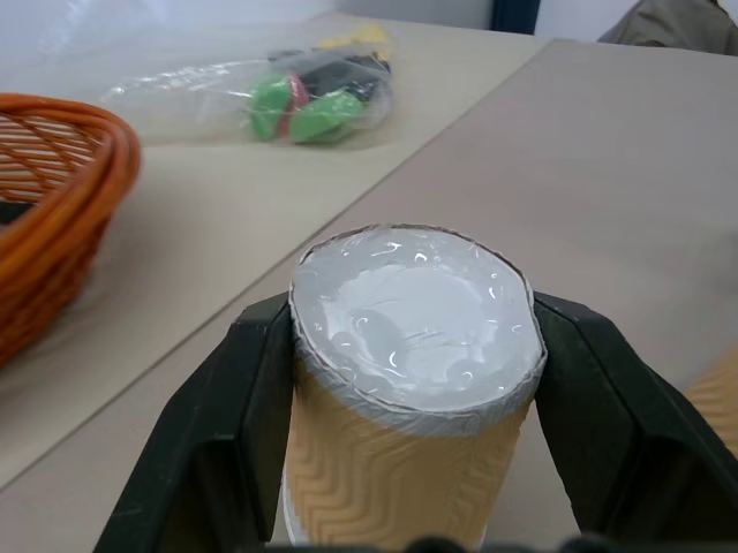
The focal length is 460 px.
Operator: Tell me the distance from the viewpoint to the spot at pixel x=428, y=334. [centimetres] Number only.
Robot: 8.7
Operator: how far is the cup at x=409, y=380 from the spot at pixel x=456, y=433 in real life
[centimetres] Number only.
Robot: 1.1
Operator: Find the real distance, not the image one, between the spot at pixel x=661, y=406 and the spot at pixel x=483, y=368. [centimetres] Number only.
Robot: 2.7
